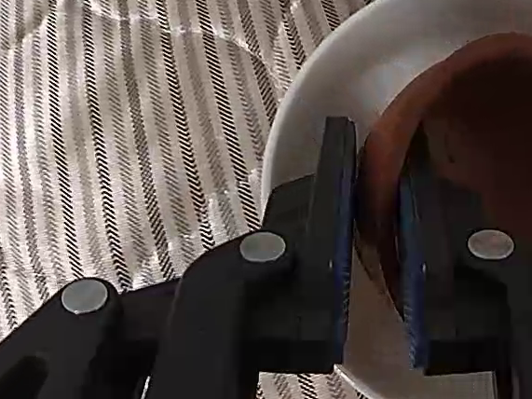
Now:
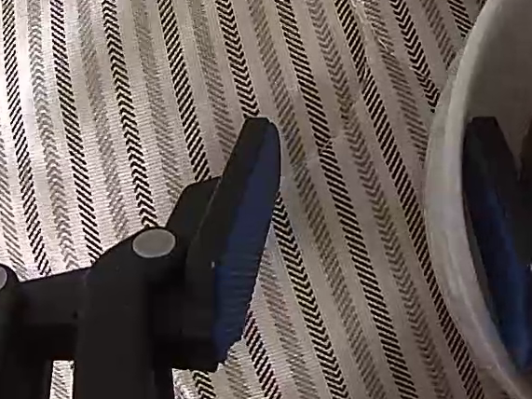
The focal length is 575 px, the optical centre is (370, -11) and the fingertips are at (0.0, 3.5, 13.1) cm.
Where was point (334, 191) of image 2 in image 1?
[246, 214]
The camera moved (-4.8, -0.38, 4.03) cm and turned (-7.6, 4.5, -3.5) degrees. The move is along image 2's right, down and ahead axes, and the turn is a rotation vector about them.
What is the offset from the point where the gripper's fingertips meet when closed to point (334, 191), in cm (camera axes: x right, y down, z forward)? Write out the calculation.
Same point in image 1: (246, 214)
Lens distortion: noticeable, but triangulation still works here
Corrected for the turn = (246, 214) rotated by (7.6, -4.5, 3.5) degrees = (193, 125)
Parallax in x = 193 - 334 = -141 px
Pixels from centre = 193 - 370 = -177 px
Depth = (focal length * move right - pixels from centre * move ahead) / parallax = (575 * (-4.8) - (-177) * 4.03) / (-141) = (-2760 - (-713.31)) / (-141) = -2046.69 / (-141) = 14.5 cm
Right of the camera ~ -1.0 cm
Down from the camera ~ 5.3 cm
Offset = (right, down, depth) - fingertips = (-1.0, 5.3, 14.5) - (0.0, 3.5, 13.1) = (-1.0, 1.8, 1.4) cm
Would closing now pinch that exact spot? no
